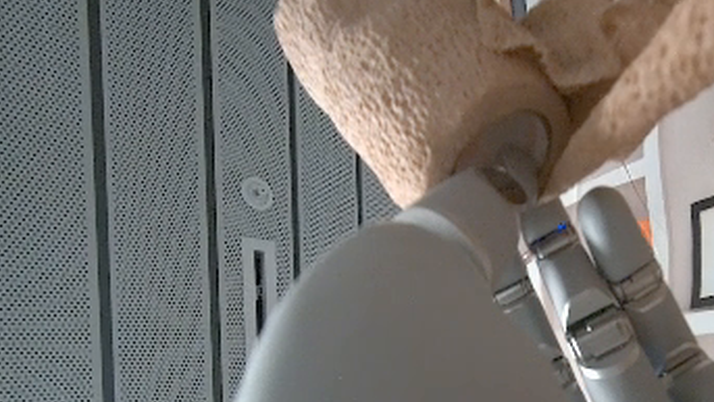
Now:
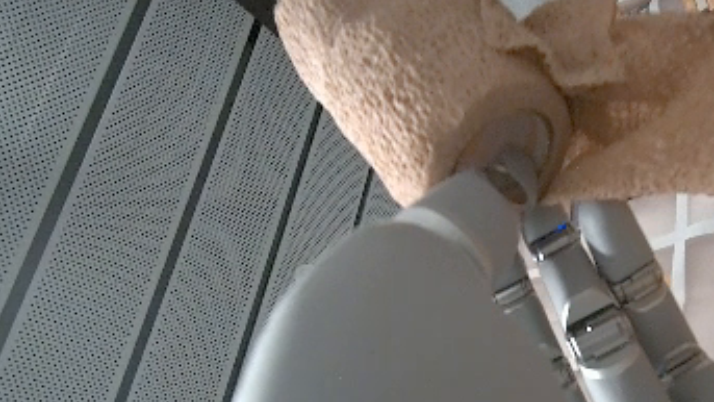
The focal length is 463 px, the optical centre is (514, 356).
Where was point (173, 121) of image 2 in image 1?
[38, 42]
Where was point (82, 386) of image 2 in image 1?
[62, 364]
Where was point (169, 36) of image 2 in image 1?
out of view
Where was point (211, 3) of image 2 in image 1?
out of view
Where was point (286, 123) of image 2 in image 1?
[172, 12]
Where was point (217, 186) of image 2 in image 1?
[120, 111]
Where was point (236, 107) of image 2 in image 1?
[104, 5]
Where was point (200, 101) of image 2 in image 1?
[59, 7]
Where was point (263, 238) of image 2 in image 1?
[193, 161]
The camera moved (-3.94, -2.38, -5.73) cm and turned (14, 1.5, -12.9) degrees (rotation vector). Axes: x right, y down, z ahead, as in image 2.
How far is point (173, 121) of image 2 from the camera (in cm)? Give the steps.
In image 1: (38, 42)
Lens distortion: small, but non-square pixels can throw off triangulation
Estimated depth ≈ 103.1 cm
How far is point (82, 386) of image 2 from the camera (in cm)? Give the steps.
In image 1: (62, 364)
Lens distortion: small
With the camera's turn undone = (62, 364) rotated by (-14, -1.5, 12.9) degrees = (32, 372)
Parallax in x = 32 − 82 = -50 px
Pixels from centre = 32 − 514 = -482 px
Depth = (focal length × move right − pixels from centre × move ahead) ÷ parallax = (463 × (-3.94) − (-482) × (-5.73)) ÷ (-50) = (-1824.22 − 2761.86) ÷ (-50) = -4586.08 ÷ (-50) = 91.7 cm
